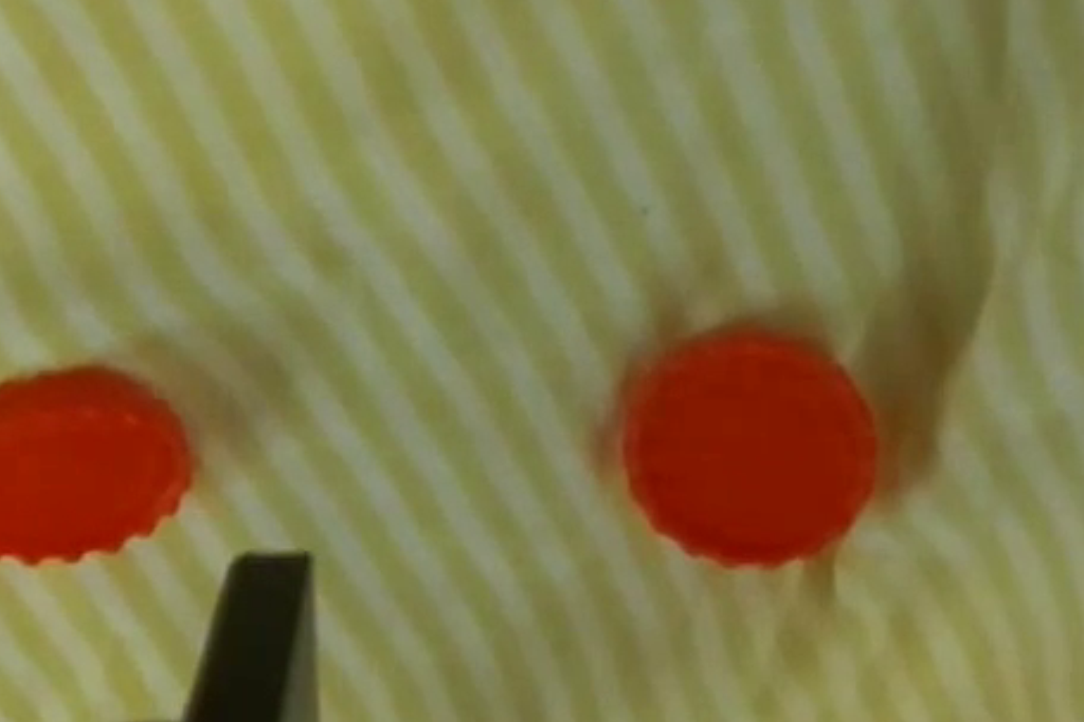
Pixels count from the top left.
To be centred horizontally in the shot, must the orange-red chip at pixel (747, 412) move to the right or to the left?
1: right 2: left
2: left
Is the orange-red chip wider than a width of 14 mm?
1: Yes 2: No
1: Yes
